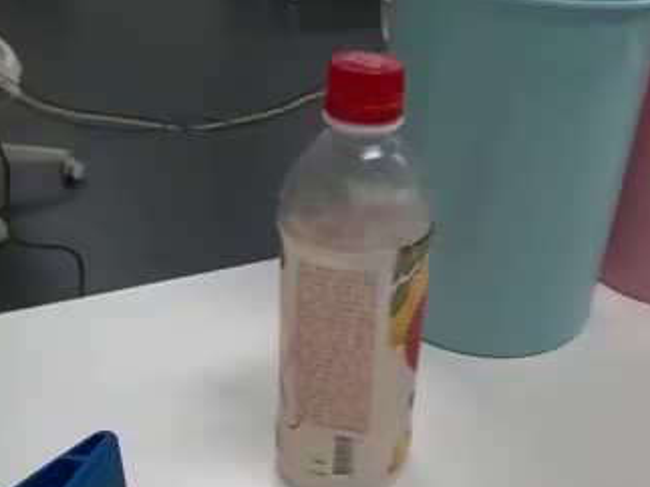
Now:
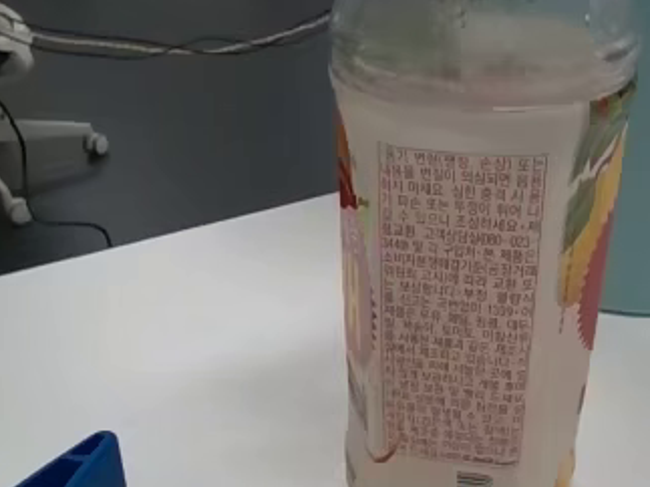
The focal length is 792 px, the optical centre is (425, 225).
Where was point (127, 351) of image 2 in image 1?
[137, 360]
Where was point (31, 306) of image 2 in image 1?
[71, 327]
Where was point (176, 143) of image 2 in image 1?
[148, 173]
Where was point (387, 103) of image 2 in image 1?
[302, 242]
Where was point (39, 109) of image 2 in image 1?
[18, 132]
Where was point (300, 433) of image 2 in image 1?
[249, 417]
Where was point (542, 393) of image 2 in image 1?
[381, 392]
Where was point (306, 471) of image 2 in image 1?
[251, 439]
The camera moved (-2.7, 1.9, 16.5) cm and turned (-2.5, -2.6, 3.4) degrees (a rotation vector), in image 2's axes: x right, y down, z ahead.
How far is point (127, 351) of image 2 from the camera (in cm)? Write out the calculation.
Same point in image 1: (137, 360)
Lens distortion: small
With the camera's turn undone = (137, 360) rotated by (2.5, 2.6, -3.4) degrees = (186, 338)
Parallax in x = 186 - 127 = 59 px
Pixels from centre = 186 - 425 = -239 px
Depth = (focal length * move right - pixels from centre * move ahead) / parallax = (792 * (-2.7) - (-239) * 16.5) / 59 = (-2138.4 - (-3943.5)) / 59 = 1805.1 / 59 = 30.6 cm
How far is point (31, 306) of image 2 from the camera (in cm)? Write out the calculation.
Same point in image 1: (71, 327)
Lens distortion: small
With the camera's turn undone = (71, 327) rotated by (2.5, 2.6, -3.4) degrees = (120, 310)
Parallax in x = 120 - 31 = 89 px
Pixels from centre = 120 - 425 = -305 px
Depth = (focal length * move right - pixels from centre * move ahead) / parallax = (792 * (-2.7) - (-305) * 16.5) / 89 = (-2138.4 - (-5032.5)) / 89 = 2894.1 / 89 = 32.5 cm
